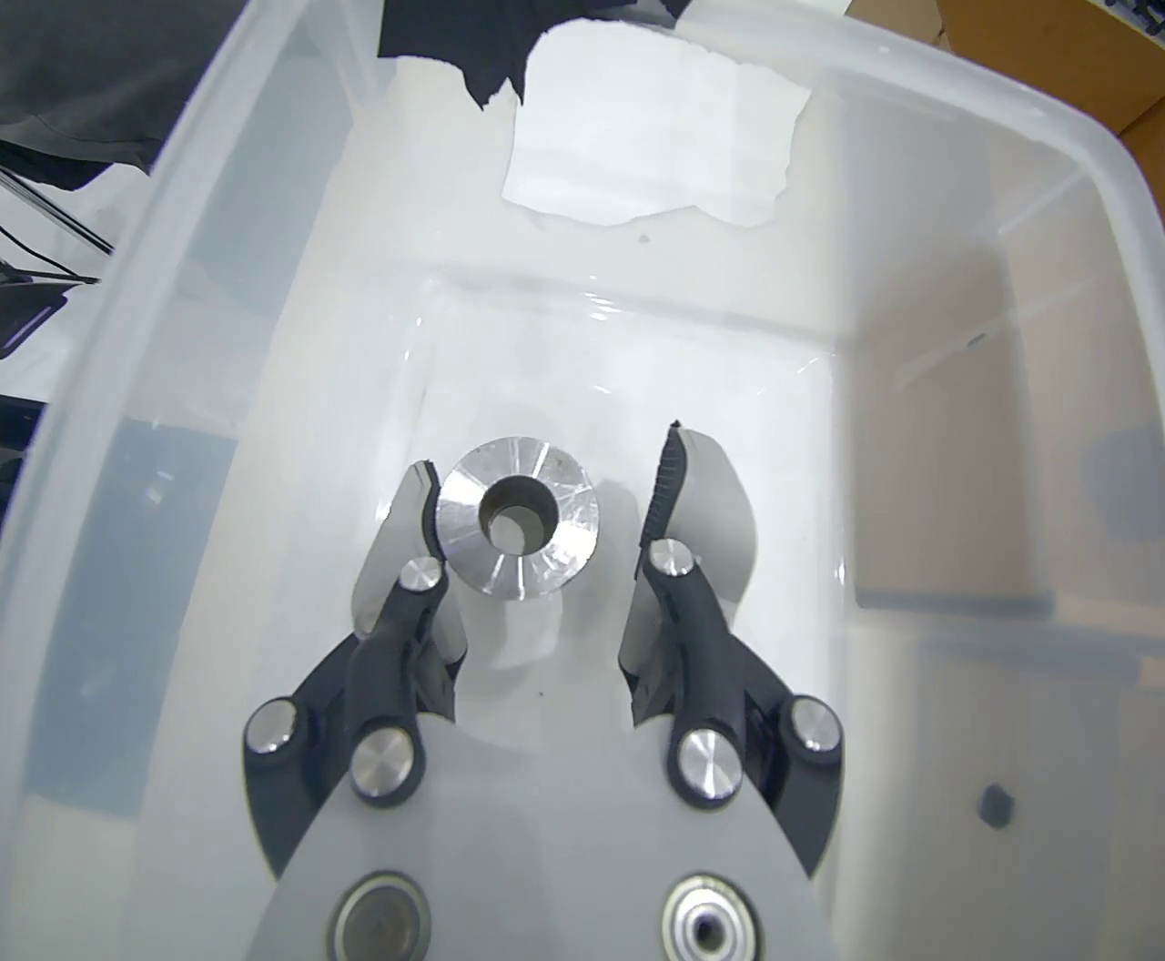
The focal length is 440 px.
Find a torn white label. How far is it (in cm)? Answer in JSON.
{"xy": [649, 127], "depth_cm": 10.8}
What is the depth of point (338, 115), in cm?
9.9
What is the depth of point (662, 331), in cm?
17.4
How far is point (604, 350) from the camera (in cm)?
17.0
